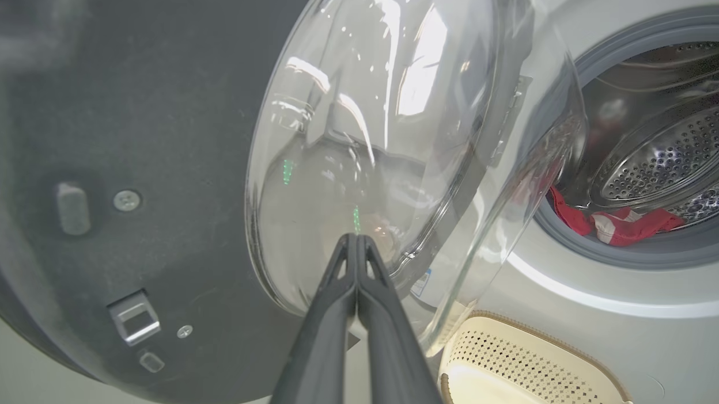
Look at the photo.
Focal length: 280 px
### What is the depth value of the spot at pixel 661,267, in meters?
~0.376 meters.

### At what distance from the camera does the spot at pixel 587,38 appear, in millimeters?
~324 millimeters.

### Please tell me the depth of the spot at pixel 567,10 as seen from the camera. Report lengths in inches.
~12.7 inches.

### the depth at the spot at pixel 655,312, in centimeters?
~39.3 centimeters.

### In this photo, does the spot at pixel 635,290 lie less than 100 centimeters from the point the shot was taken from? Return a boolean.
True

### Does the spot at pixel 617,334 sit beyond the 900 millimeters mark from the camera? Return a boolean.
False

